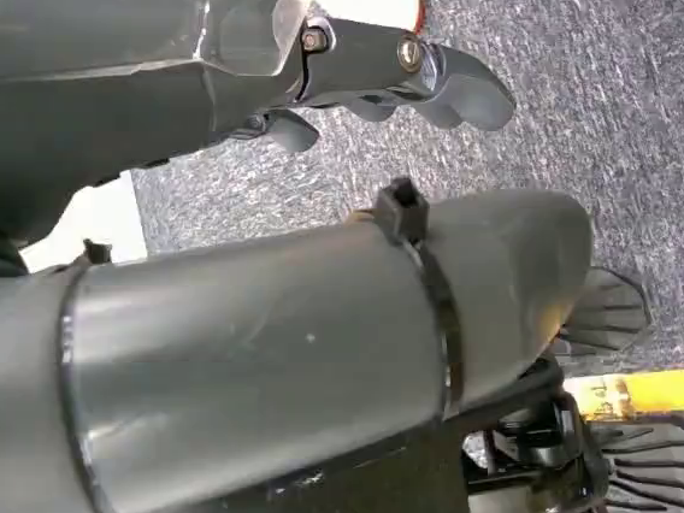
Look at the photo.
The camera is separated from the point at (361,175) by 78cm.
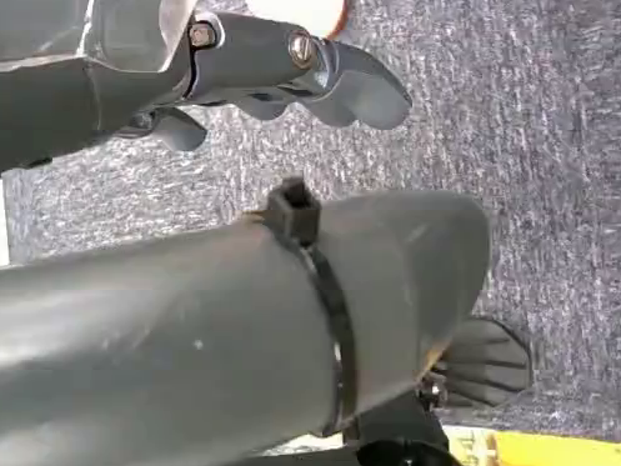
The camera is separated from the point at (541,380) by 57cm.
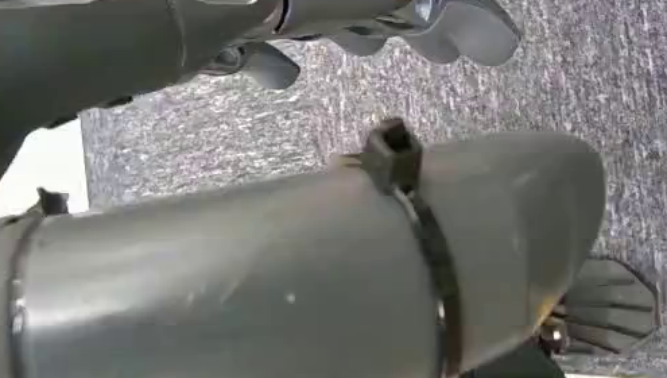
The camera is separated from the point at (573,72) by 59cm.
